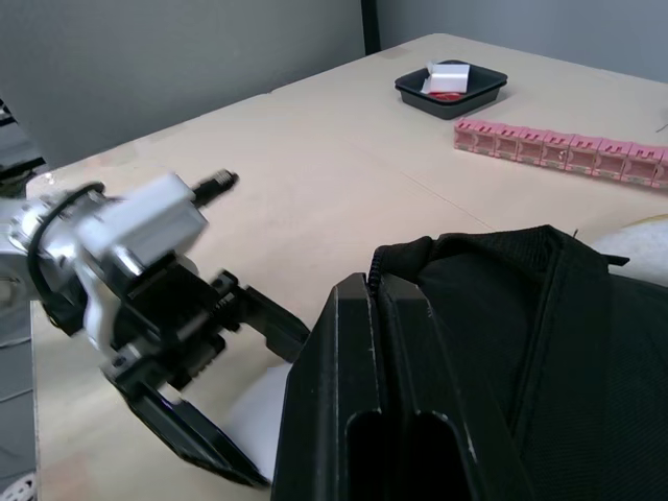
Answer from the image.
What's the as-the-crow-flies distance from the point at (147,361) to the point at (458,147)? I need it in centimeters.
It's about 40.3 centimeters.
What's the as-the-crow-flies distance from the point at (361,41) to the point at (353,350)? I need it in centimeters.
It's about 93.6 centimeters.
What's the as-the-crow-flies distance from the point at (658,165) to the point at (150,147)? I need it in centimeters.
It's about 62.5 centimeters.
Compare the depth of the point at (361,41) and the point at (458,147). Which is farther?
My answer is the point at (361,41).
Given the point at (658,165) and the point at (150,147), return the one closer to the camera.
The point at (658,165) is closer to the camera.
Range to the point at (353,350)? I need it in centimeters.
About 6.5 centimeters.
What's the distance to the point at (292,408) from the camera position? I need it in centimeters.
6.1 centimeters or so.
Tell me the distance from the viewpoint to the point at (147,361). I need it in centimeters.
About 19.4 centimeters from the camera.
